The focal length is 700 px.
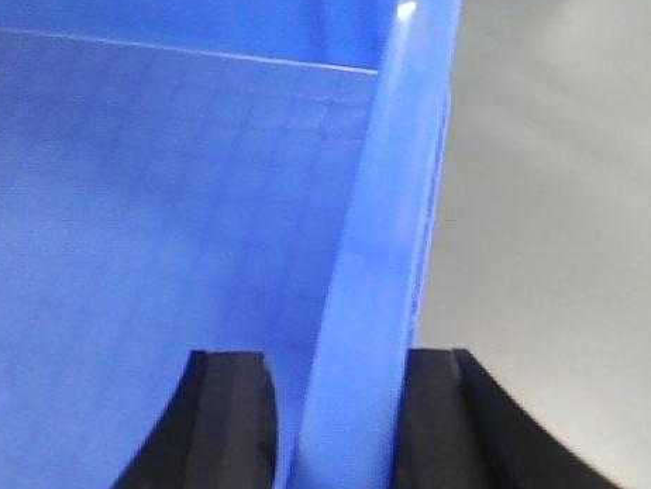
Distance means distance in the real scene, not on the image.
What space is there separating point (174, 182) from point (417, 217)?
20.8 cm

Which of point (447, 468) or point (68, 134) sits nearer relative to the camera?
point (447, 468)

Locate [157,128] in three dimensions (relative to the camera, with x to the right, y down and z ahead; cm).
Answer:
(-8.3, -5.7, 34.1)

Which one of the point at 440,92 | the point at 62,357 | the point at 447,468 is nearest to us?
the point at 447,468

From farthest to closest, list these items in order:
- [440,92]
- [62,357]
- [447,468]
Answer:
1. [62,357]
2. [440,92]
3. [447,468]

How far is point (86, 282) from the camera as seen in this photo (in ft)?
0.992

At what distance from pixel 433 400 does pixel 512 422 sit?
15 millimetres

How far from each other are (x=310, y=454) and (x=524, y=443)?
0.041 meters

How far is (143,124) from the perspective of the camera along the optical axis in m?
0.342

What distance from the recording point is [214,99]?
1.146ft

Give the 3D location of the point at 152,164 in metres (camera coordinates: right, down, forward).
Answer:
(-0.082, -0.038, 0.331)

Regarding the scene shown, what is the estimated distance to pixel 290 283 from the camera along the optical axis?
30.9cm

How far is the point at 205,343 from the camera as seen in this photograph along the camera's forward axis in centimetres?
27.5

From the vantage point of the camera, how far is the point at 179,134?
339 mm

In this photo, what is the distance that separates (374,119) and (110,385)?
175 mm

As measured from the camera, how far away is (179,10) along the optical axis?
0.341 metres

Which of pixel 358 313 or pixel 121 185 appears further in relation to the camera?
pixel 121 185

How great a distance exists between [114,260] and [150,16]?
12.8cm

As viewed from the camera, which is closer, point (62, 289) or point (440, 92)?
point (440, 92)

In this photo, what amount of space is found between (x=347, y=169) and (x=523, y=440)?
261 mm

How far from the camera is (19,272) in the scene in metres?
0.306

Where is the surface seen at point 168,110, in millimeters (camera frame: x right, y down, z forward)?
(-78, -67, 346)

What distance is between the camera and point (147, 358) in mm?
272
